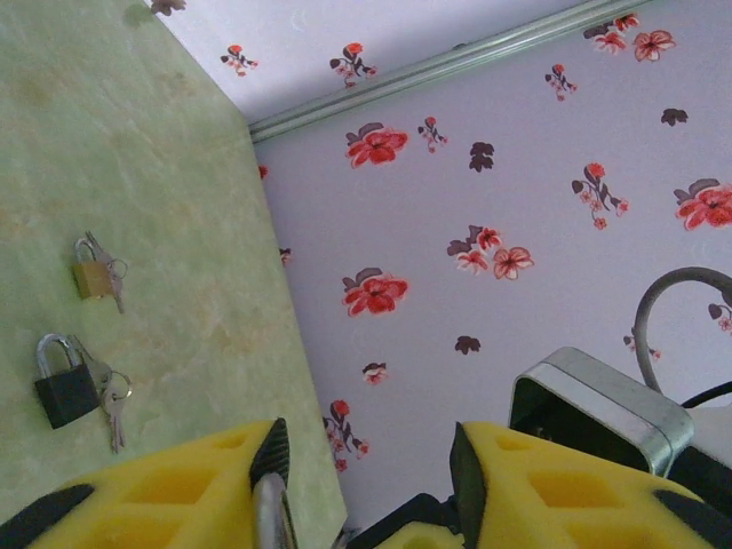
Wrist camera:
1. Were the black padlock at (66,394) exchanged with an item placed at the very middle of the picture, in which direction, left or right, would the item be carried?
left
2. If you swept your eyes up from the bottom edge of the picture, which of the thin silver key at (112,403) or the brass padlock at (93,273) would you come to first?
the thin silver key
